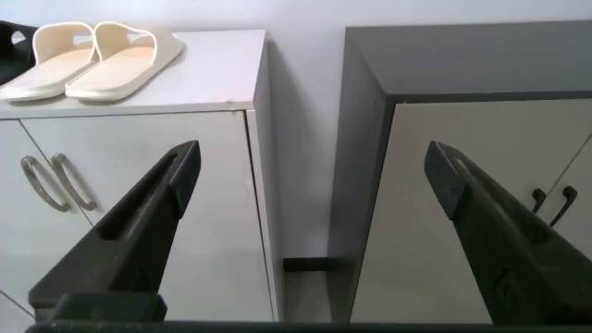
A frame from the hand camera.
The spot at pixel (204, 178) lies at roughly 0.382 meters from the camera.
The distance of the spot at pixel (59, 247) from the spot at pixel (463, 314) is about 0.733 meters.
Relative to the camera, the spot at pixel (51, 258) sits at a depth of 0.463 meters.
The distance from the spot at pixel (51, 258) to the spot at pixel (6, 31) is 0.335 meters.
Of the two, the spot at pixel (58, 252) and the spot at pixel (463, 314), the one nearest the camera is the spot at pixel (58, 252).
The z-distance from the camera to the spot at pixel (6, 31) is 0.409 meters.
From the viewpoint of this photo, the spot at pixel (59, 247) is 0.447 meters away.
